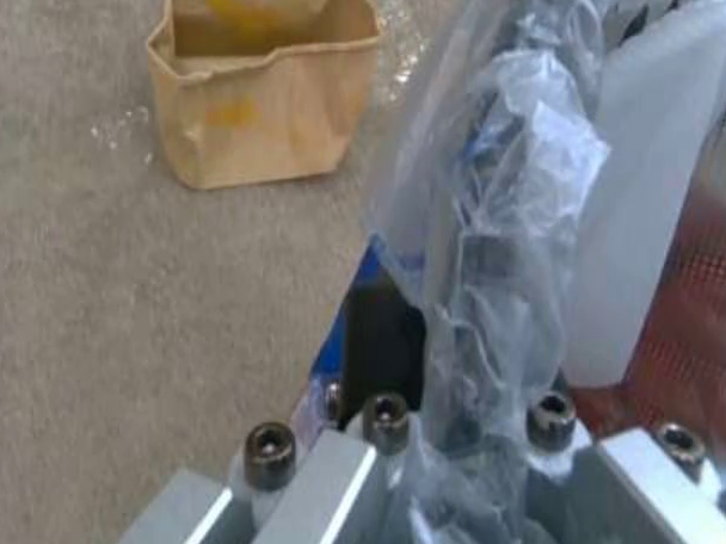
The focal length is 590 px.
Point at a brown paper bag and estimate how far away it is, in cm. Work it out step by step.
Position in the image: (259, 84)
Edges: (148, 69), (372, 85)
Size in the image = √((372 - 148)² + (85 - 69)²) = 225 px
True size ≈ 16.6 cm
Depth = focal length · true size / size in the image = 590 · 16.6 / 225 = 43.5 cm
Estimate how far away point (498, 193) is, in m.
0.099
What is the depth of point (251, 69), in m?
0.421
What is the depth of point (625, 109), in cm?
12.5
